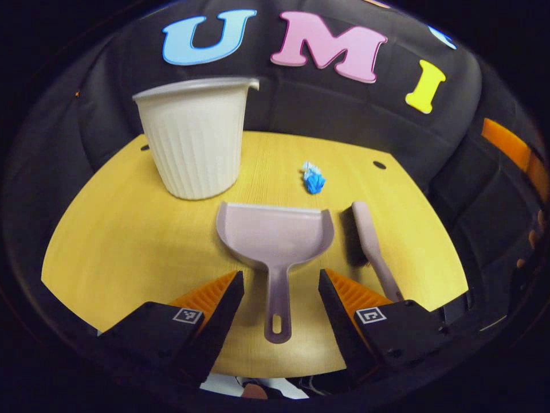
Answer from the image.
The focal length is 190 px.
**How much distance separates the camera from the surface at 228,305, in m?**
approx. 0.110m

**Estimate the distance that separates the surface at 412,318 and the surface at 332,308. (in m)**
approx. 0.059m

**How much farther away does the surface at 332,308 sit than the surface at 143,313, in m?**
approx. 0.041m

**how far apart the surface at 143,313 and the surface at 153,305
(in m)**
approx. 0.010m

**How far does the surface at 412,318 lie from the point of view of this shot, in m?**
approx. 0.053m

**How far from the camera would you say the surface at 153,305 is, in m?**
approx. 0.070m

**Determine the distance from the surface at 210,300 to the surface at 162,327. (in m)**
approx. 0.043m

